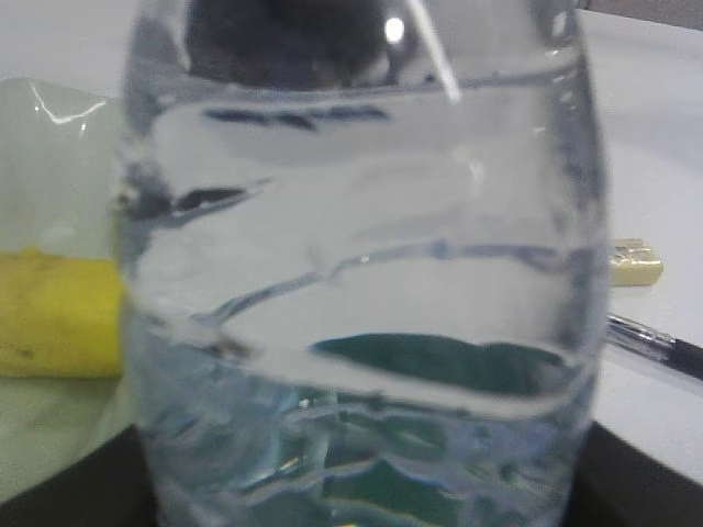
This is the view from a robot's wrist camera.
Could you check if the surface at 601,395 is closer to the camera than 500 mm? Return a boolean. True
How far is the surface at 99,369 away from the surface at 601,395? Approx. 170 mm
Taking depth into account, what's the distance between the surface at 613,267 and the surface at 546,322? Approx. 52 mm
